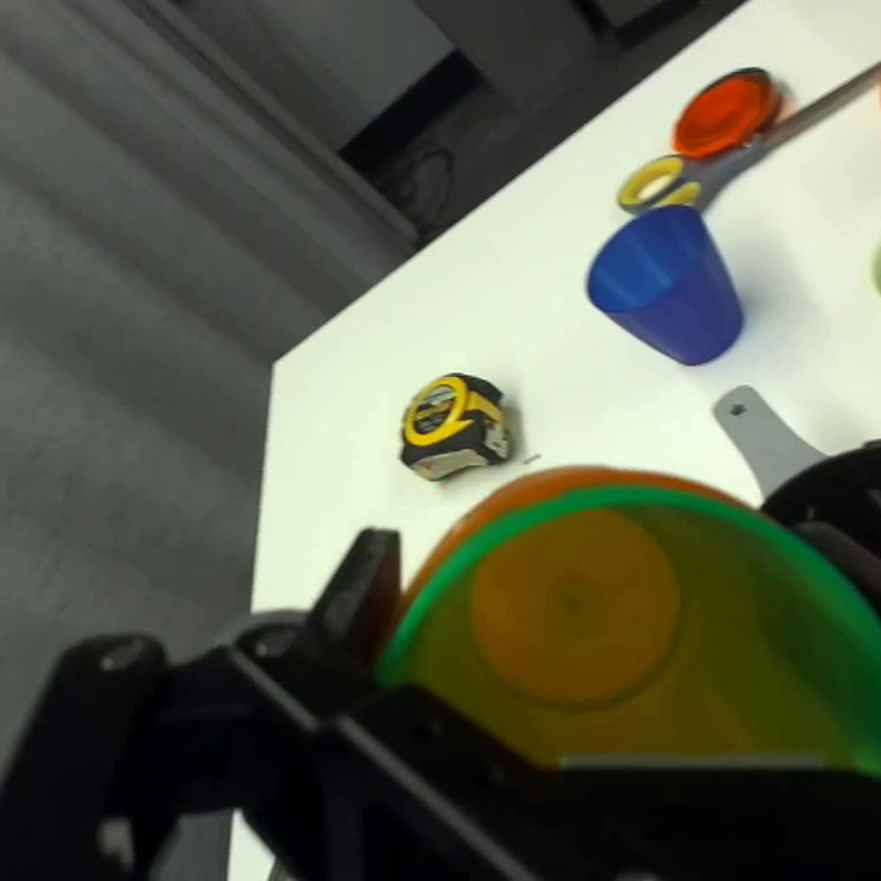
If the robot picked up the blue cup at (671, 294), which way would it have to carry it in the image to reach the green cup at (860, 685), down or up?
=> down
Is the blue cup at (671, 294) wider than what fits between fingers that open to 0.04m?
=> yes
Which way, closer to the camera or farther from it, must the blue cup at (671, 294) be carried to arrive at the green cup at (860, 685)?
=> closer
